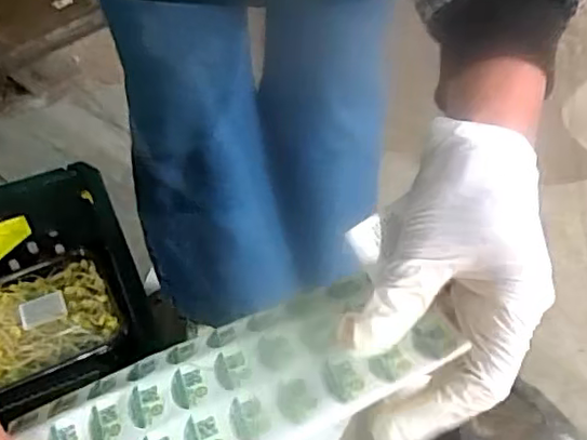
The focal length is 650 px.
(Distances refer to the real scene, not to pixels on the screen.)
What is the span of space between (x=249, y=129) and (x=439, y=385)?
1.228 feet

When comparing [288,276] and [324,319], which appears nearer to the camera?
[324,319]

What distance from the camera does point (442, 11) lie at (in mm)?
332

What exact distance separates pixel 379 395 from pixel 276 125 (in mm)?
384

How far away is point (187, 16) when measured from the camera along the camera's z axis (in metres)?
0.540

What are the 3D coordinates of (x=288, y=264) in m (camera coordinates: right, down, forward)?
(-0.007, 0.047, 0.687)

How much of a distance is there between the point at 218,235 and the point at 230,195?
0.168 feet

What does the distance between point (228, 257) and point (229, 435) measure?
0.402 m

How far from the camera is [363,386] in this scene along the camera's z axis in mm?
268

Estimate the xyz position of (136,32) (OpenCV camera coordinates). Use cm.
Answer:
(-13.8, -16.3, 56.7)

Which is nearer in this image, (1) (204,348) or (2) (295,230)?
(1) (204,348)

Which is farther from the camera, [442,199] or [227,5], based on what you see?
[227,5]

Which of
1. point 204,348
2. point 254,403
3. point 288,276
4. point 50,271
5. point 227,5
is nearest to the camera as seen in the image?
point 254,403

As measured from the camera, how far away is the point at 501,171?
0.921 feet

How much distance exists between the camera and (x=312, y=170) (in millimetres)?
654

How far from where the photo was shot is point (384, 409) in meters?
0.275

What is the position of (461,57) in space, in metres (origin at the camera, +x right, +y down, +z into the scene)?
(0.080, -0.078, 0.325)

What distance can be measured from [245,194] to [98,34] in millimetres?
1051

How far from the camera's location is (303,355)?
28.3 centimetres

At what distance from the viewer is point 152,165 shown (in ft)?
2.075

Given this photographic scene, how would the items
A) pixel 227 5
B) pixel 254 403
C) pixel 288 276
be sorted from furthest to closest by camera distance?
pixel 288 276, pixel 227 5, pixel 254 403

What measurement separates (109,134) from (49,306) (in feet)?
2.748

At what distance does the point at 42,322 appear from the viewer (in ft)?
1.875
